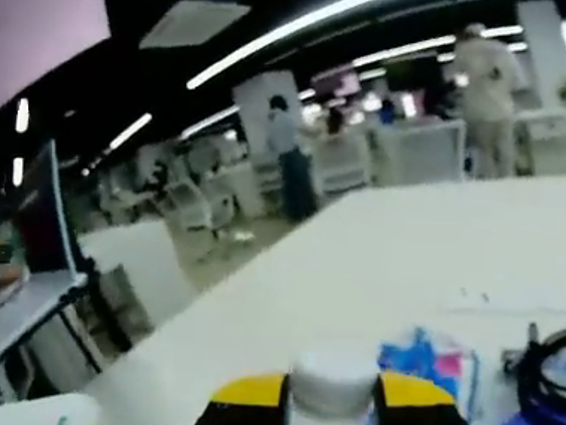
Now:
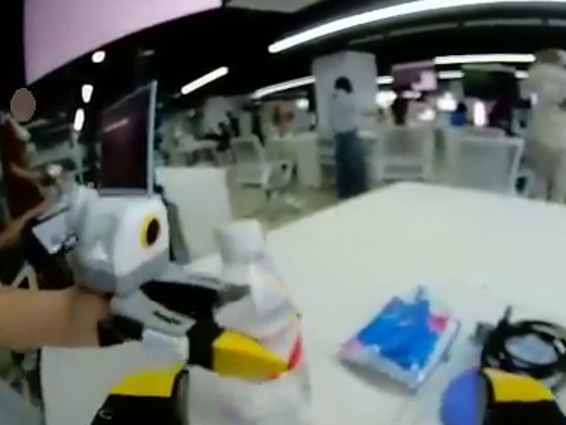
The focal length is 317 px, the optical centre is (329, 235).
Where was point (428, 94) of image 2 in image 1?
[352, 98]
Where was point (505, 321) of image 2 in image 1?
[534, 342]
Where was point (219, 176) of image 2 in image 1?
[161, 227]
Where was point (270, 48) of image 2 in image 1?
[188, 85]
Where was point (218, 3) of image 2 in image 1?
[107, 36]
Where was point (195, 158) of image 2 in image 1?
[137, 213]
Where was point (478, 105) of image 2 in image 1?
[406, 97]
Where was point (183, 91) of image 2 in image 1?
[113, 146]
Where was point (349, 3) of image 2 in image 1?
[258, 23]
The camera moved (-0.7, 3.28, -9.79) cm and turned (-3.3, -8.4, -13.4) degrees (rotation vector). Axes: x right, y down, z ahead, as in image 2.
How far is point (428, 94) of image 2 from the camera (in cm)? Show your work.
In image 1: (352, 98)
Lens distortion: too large to triangulate
Depth by eye ≈ 322.7 cm
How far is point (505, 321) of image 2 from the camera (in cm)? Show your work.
In image 1: (534, 342)
Lens distortion: too large to triangulate
Depth by eye ≈ 30.8 cm
